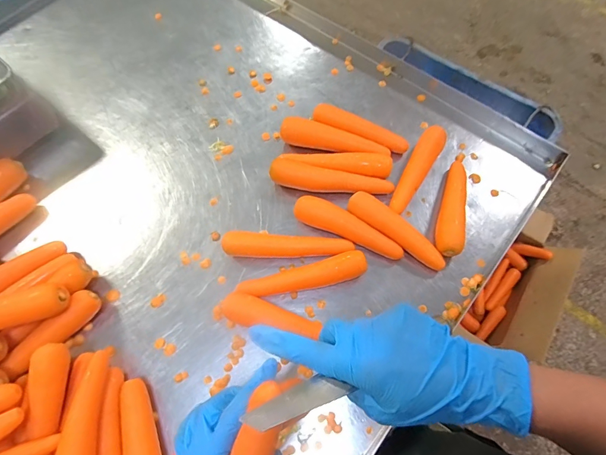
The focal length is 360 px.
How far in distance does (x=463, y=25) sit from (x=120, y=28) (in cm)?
166.5

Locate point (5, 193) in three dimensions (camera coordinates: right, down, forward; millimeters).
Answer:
(-485, -55, 611)

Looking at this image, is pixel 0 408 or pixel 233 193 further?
pixel 233 193

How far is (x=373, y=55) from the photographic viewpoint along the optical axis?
71.3cm

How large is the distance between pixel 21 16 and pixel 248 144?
23.93 inches

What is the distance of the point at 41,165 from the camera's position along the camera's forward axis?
66.5cm

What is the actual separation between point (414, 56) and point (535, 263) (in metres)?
0.800

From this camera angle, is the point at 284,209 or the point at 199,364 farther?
the point at 284,209

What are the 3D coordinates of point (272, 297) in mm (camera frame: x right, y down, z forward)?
(-44, 107, 546)

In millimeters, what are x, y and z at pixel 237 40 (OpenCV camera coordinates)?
(-134, -389, 751)

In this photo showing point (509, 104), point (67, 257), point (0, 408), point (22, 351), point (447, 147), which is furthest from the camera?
point (509, 104)

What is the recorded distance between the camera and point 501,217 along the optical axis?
56.6cm

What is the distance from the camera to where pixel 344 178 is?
583 millimetres

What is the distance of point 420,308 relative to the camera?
517 mm

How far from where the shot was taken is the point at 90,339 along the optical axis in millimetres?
531

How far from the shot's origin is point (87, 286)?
551mm

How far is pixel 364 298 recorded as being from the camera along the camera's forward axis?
0.535m

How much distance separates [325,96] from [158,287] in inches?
17.84

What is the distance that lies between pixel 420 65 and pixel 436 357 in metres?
1.067

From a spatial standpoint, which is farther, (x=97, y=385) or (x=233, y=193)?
(x=233, y=193)

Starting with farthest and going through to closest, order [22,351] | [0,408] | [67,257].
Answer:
[67,257] → [22,351] → [0,408]

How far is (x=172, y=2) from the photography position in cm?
80.9

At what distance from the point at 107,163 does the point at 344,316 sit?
0.504 meters
